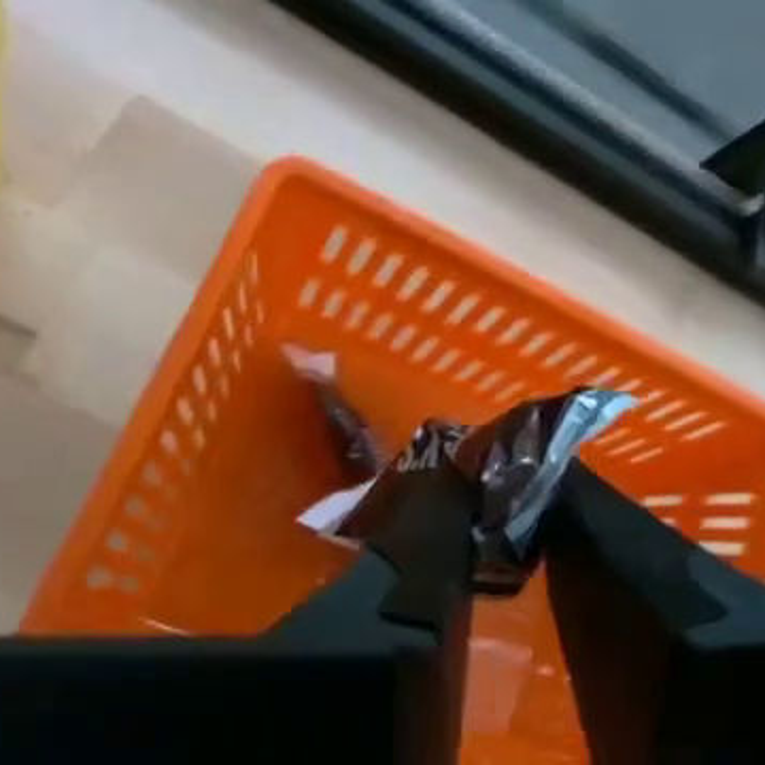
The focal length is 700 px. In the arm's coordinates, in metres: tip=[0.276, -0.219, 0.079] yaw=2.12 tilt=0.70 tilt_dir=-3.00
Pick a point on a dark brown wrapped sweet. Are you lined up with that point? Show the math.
Dark brown wrapped sweet: at (494, 466)
Where the gripper would land if lowered vertically: (392, 530)
Offset right in the image ≈ -0.008 m, ignoring height (the point only appears right of the landing spot because of the viewpoint)
Offset up in the image ≈ 0.004 m
Image right, in the arm's axes = (cos(yaw), sin(yaw)) = (cos(2.12), sin(2.12)) = (-0.522, 0.853)
Image up, in the arm's axes = (-sin(yaw), cos(yaw)) = (-0.853, -0.522)
Move = offset right · image right + offset up · image up = -0.008 · (-0.522, 0.853) + 0.004 · (-0.853, -0.522) = (0.001, -0.009) m
Goal = tip + move = (0.276, -0.219) + (0.001, -0.009) = (0.277, -0.228) m
Length of the move = √(0.001² + (-0.009)²) = 0.009 m
Lined up (within 0.02 m)? 0.009 < 0.02, so yes
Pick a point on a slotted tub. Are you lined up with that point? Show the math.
Slotted tub: at (275, 451)
Where the gripper would land if lowered vertically: (392, 530)
Offset right in the image ≈ -0.033 m
Offset up in the image ≈ 0.020 m
Image right, in the arm's axes = (cos(yaw), sin(yaw)) = (cos(2.12), sin(2.12)) = (-0.522, 0.853)
Image up, in the arm's axes = (-sin(yaw), cos(yaw)) = (-0.853, -0.522)
Move = offset right · image right + offset up · image up = -0.033 · (-0.522, 0.853) + 0.020 · (-0.853, -0.522) = (0.000, -0.039) m
Goal = tip + move = (0.276, -0.219) + (0.000, -0.039) = (0.276, -0.258) m
Length of the move = √(0.000² + (-0.039)²) = 0.039 m
Lined up (within 0.02 m)? 0.039 ≥ 0.02, so no
